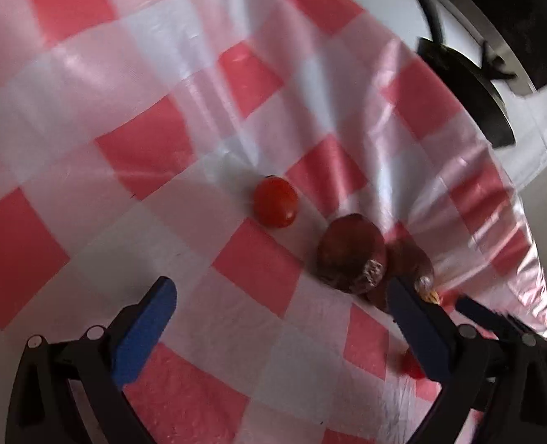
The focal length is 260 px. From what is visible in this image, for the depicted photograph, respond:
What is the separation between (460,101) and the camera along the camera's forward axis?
0.316 metres

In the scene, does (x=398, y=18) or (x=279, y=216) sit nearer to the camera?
(x=279, y=216)

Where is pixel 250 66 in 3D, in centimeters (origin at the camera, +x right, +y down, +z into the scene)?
(-2.0, -12.7, 18.1)

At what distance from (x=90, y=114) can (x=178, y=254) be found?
90mm

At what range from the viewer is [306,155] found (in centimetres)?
21.0

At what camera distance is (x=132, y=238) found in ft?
0.401

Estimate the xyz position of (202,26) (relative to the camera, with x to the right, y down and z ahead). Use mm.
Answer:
(-50, -133, 132)

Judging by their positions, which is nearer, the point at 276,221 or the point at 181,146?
the point at 181,146

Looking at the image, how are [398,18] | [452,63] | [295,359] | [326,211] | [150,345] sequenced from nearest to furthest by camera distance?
1. [150,345]
2. [295,359]
3. [326,211]
4. [452,63]
5. [398,18]

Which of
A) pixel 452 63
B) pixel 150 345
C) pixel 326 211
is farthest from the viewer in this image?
pixel 452 63

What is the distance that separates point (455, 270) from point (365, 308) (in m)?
0.118

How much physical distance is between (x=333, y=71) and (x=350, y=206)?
0.393ft

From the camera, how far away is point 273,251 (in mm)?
183

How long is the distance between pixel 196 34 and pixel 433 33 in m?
0.361

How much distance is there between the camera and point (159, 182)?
6.01 inches

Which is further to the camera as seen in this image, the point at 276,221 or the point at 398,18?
the point at 398,18

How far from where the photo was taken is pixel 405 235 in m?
0.234

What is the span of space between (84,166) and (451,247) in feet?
1.006

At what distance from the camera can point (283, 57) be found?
177mm

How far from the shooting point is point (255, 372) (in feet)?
0.394

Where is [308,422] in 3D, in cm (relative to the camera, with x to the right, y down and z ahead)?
(1.9, 11.9, 11.5)

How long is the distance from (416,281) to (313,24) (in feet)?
0.730

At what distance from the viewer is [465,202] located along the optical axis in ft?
0.614
